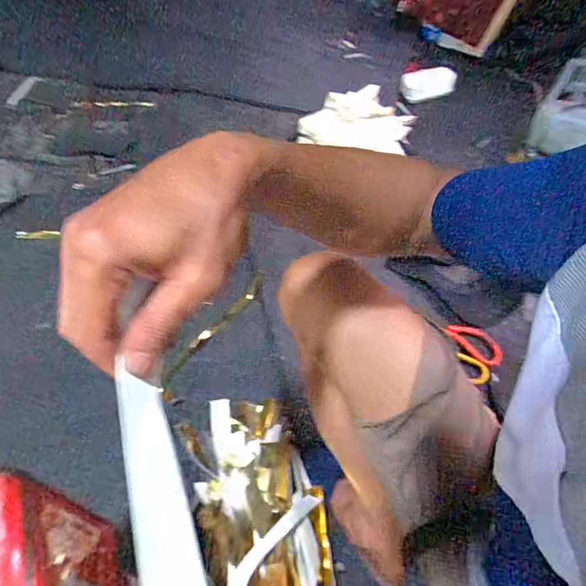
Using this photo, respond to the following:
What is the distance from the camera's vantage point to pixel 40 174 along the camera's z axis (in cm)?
115.4

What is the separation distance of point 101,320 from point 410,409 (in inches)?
14.14

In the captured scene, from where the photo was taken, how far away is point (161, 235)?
21.1cm

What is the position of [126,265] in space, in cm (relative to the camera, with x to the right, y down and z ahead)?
(-7.7, -1.3, 20.9)

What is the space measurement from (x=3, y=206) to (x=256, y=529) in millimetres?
912

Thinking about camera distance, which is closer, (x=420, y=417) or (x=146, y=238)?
(x=146, y=238)

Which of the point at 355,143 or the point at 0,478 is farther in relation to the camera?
the point at 355,143

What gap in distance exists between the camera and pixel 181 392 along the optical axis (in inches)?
31.02

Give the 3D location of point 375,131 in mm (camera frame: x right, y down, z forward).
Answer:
(195, -383, 1069)

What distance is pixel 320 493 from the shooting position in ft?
2.18

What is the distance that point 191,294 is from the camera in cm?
22.3

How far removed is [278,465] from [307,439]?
7.9 cm

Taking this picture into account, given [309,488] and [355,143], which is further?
[355,143]

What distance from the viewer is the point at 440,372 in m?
0.49

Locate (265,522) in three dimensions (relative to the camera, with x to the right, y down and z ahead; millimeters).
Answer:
(-38, 315, 619)

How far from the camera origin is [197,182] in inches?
8.75

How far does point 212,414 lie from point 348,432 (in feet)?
1.13

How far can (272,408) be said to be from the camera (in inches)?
30.67

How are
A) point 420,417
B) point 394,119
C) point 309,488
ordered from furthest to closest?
point 394,119, point 309,488, point 420,417

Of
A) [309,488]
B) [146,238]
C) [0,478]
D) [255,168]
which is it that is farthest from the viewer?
[309,488]

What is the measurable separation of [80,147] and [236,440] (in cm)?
84.9

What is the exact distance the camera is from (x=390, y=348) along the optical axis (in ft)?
1.61

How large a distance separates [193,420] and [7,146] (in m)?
0.90
